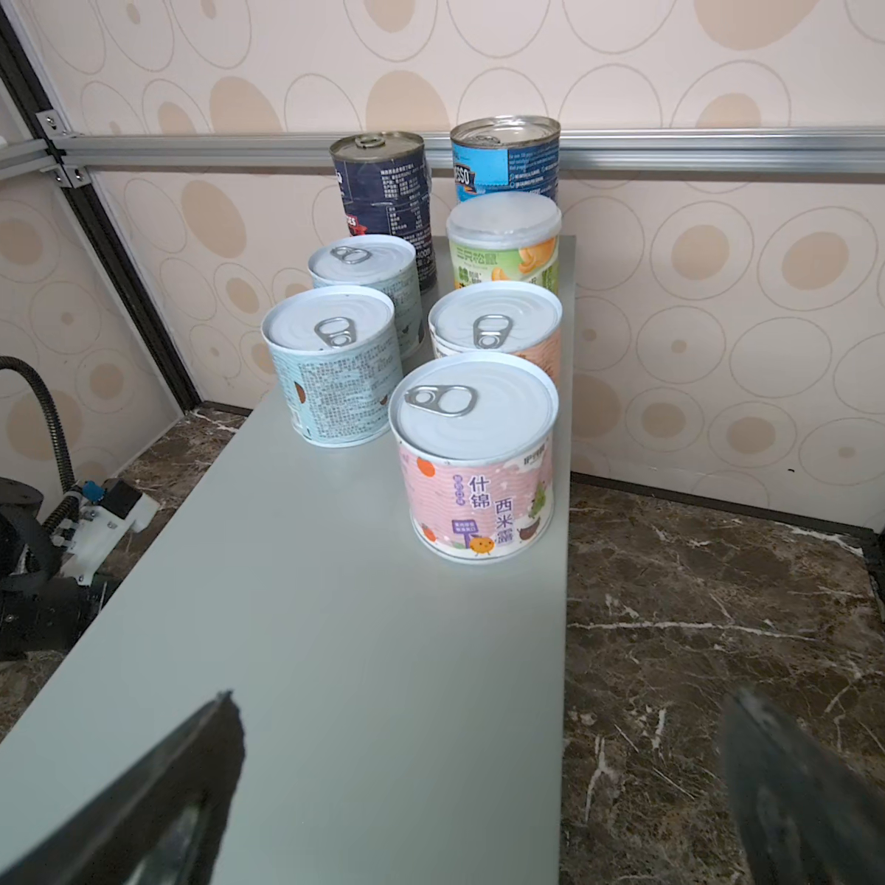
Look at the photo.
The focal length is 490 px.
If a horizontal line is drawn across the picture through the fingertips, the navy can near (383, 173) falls above it.
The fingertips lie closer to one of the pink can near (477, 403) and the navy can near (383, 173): the pink can.
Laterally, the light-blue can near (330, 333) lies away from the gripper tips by 3.3 inches left.
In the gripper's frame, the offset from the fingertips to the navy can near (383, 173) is 2.8 inches left, 3.5 inches up and 13.8 inches forward.
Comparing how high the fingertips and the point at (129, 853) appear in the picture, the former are higher.
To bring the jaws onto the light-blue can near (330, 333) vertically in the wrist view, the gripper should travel 0.5 inches up.
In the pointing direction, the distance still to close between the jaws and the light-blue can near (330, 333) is 8.3 inches.
